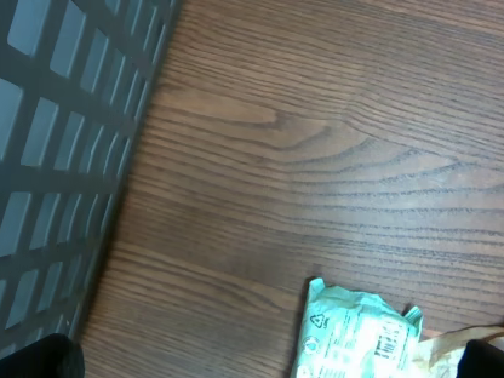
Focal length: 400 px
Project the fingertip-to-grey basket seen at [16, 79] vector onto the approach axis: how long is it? 6.7 cm.
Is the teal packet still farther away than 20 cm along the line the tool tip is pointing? No.
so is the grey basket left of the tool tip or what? Yes.
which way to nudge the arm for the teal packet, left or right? Right.
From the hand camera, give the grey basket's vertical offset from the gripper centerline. 5.7 cm up.
